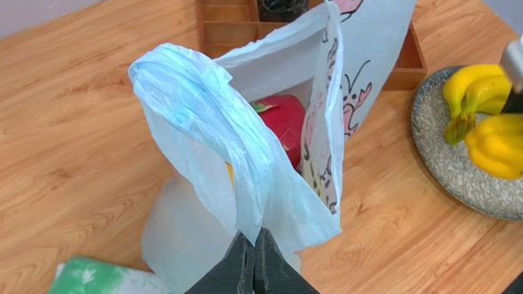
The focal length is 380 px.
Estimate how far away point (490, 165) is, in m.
0.45
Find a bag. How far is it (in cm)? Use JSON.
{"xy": [211, 128], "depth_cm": 14.1}
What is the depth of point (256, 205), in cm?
13.8
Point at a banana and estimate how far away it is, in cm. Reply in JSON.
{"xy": [472, 72], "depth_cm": 57.9}
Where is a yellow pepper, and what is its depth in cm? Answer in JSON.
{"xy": [509, 138], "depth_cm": 43.2}
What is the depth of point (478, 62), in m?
0.67
